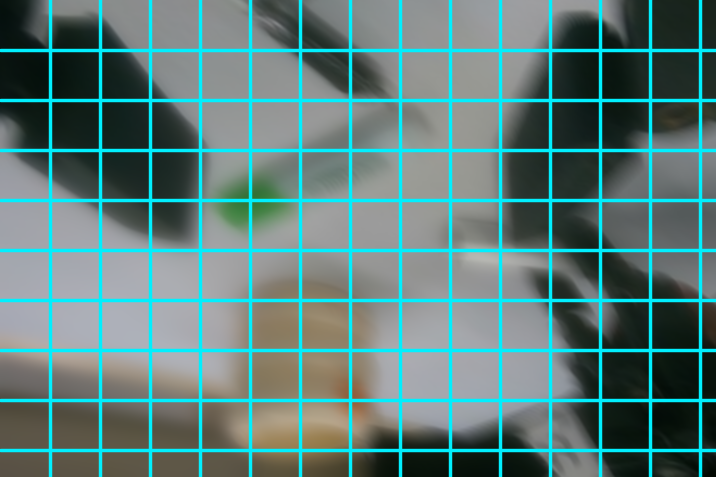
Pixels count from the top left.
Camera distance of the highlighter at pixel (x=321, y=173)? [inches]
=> ~9.0 inches
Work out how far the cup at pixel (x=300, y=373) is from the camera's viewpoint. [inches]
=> ~11.4 inches
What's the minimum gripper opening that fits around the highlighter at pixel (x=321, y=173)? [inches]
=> ~0.9 inches
